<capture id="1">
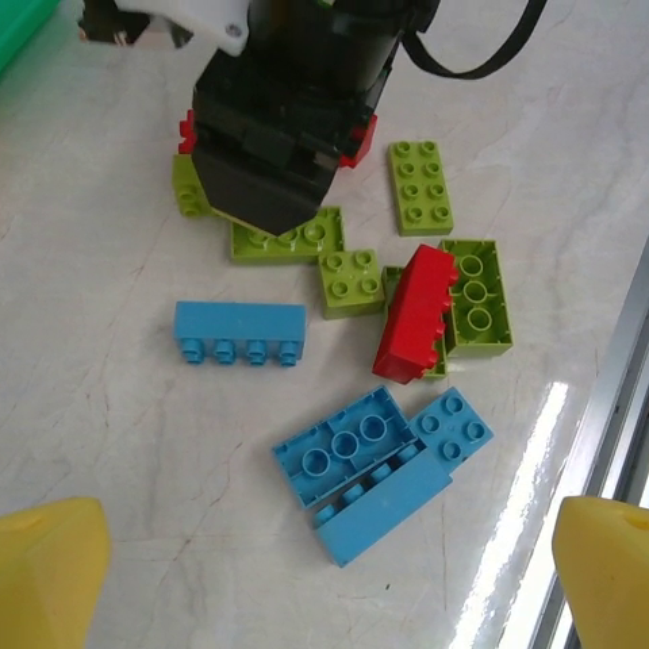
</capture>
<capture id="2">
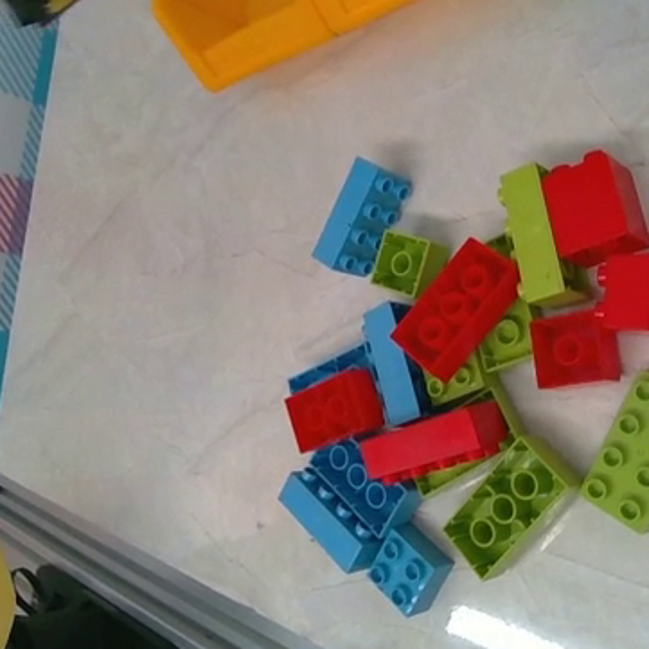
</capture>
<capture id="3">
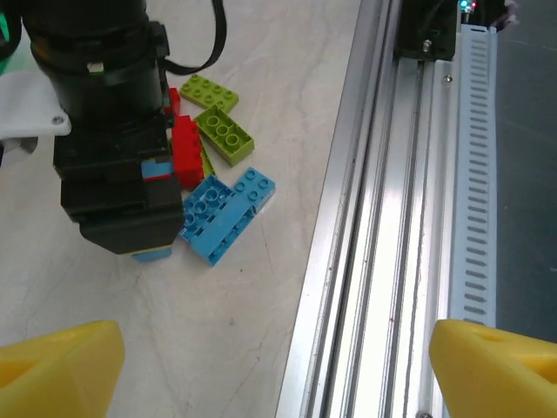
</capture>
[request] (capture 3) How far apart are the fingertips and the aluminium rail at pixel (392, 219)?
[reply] ~271 millimeters
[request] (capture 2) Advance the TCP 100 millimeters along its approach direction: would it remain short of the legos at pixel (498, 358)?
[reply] Yes
